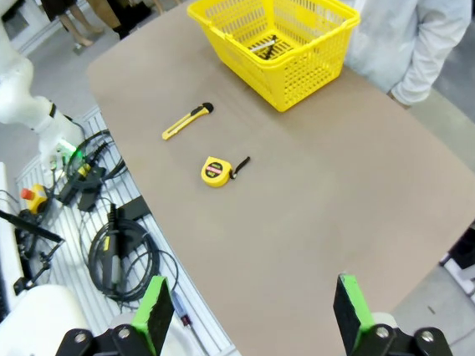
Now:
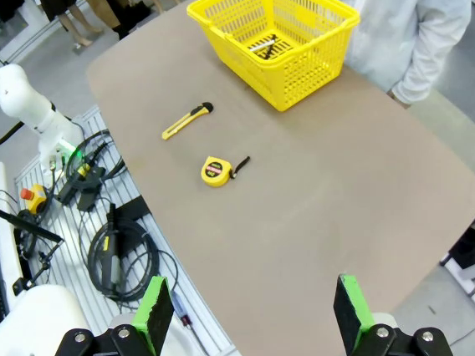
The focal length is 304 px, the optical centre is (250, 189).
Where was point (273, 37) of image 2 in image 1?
[274, 37]
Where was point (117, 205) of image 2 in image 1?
[117, 206]
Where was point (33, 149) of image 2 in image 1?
[33, 149]
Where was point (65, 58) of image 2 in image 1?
[66, 59]
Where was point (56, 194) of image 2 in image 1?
[57, 194]
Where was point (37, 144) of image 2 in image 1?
[37, 144]
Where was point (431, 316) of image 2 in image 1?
[430, 316]
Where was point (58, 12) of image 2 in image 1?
[59, 12]
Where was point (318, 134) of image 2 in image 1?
[318, 134]
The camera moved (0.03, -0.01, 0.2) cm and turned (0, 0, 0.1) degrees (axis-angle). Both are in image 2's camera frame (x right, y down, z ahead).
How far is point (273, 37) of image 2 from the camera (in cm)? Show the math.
In image 1: (274, 37)
Lens distortion: too large to triangulate
Estimated depth ≈ 79.4 cm
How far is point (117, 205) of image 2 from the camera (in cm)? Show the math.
In image 1: (117, 206)
Lens distortion: too large to triangulate
Estimated depth ≈ 84.0 cm
